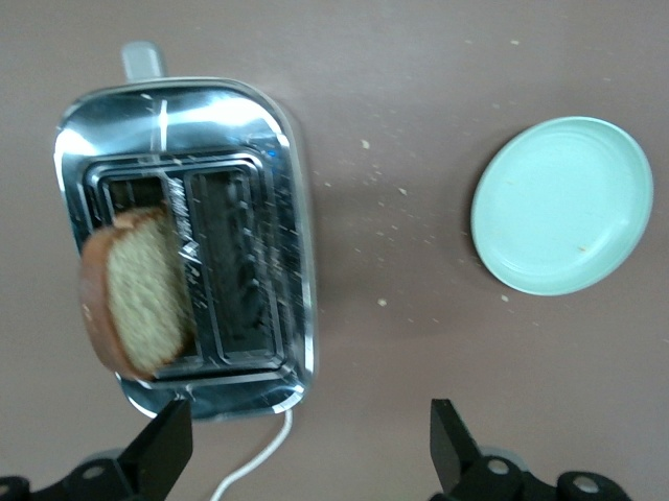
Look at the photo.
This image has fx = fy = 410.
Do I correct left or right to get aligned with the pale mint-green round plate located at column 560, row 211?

Right for the pale mint-green round plate located at column 560, row 211.

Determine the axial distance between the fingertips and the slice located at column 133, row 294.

The slice located at column 133, row 294 is 8.4cm ahead.

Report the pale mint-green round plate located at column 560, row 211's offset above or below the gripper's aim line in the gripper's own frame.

The up/down move of the end effector in its own frame that lines it up with the pale mint-green round plate located at column 560, row 211 is 8.6cm up.

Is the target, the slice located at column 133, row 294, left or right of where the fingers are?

Left, no doubt.

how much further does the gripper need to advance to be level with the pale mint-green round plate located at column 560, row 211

Looks like 30.6cm.

